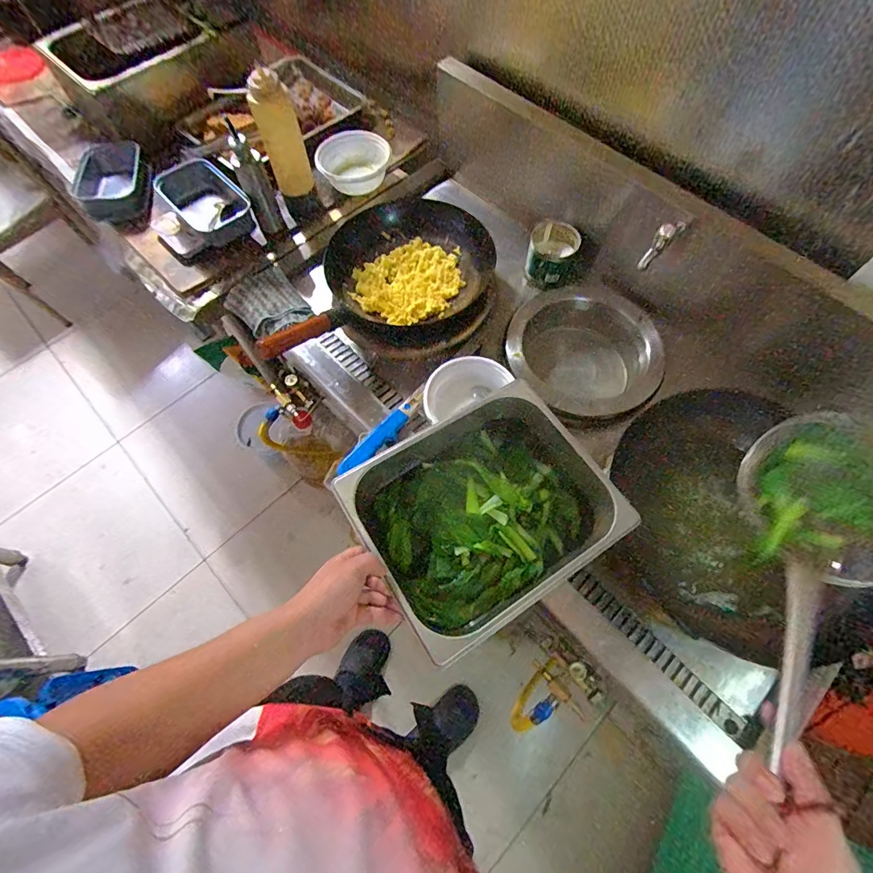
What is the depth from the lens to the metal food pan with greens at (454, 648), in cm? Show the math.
Edges: (387, 582), (592, 457)
Real span across the line of sight: about 33.3 cm
Apparent span = sqrt((592 - 387)^2 + (582 - 457)^2) = 240 px
Focal length: about 430 px
Distance = focal length * real span / apparent span = 430 * 33.3 / 240 = 59.7 cm
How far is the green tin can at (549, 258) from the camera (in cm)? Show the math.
Edges: (563, 222), (537, 287)
Real span across the line of sight: about 15.2 cm
Apparent span = sqrt((563 - 537)^2 + (287 - 222)^2) = 70 px
Distance = focal length * real span / apparent span = 430 * 15.2 / 70 = 93.4 cm
